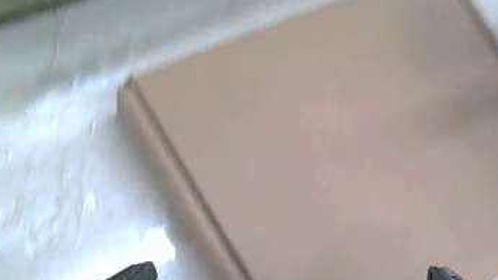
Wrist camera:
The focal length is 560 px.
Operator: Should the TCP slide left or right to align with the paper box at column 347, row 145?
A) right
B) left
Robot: A)
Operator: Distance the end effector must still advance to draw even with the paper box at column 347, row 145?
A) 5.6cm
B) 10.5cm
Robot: B)
